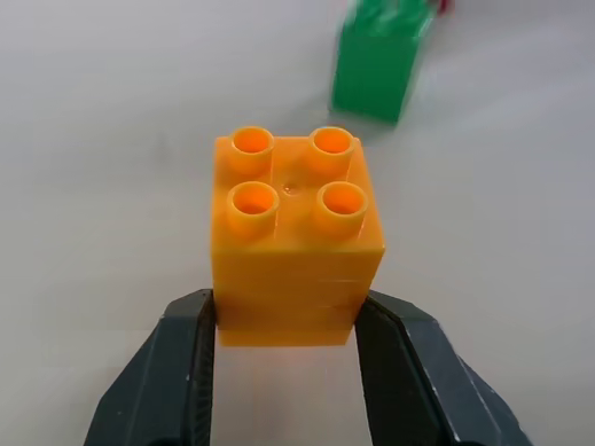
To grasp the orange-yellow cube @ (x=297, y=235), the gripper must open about 3.2 cm.
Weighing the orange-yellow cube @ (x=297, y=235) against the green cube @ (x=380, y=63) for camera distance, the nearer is the orange-yellow cube.
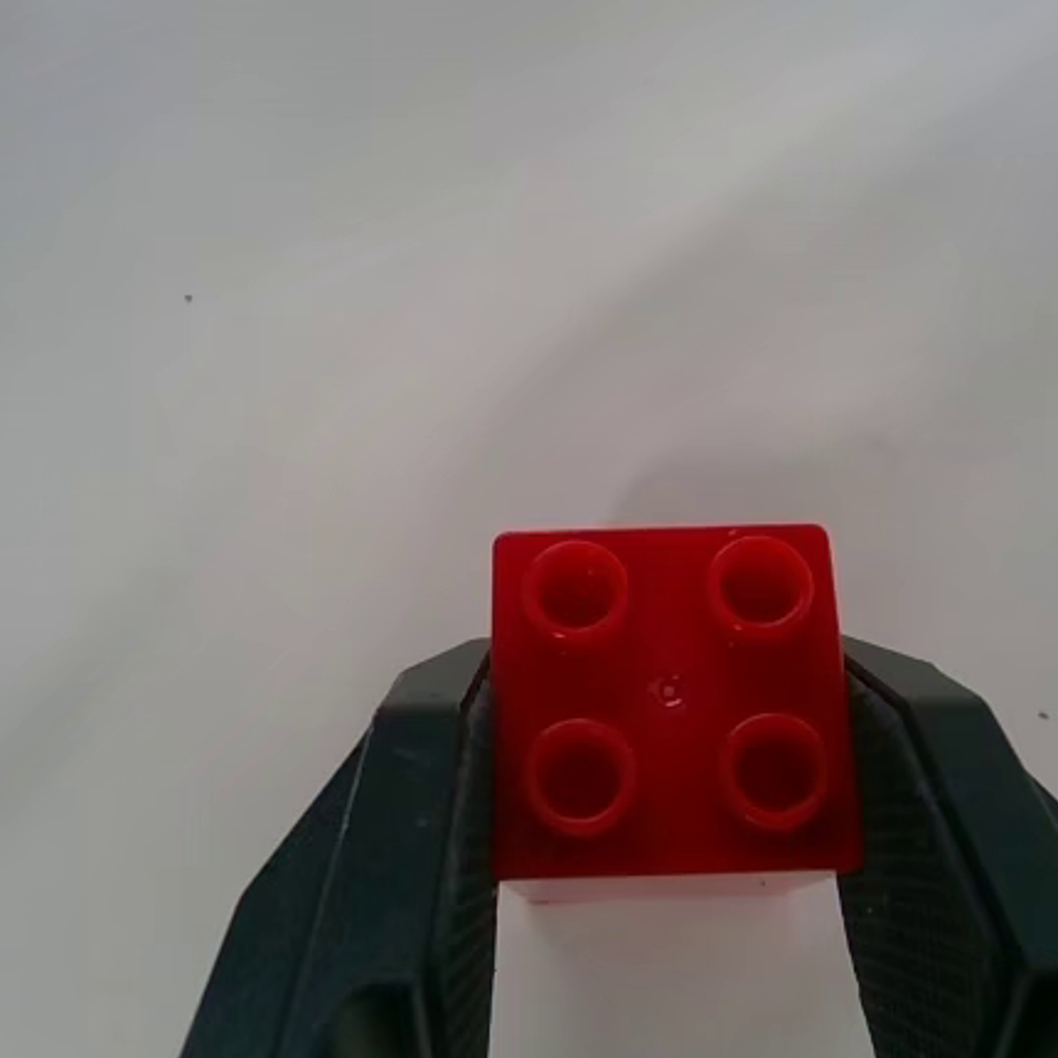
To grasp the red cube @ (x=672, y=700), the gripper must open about 3.0 cm.
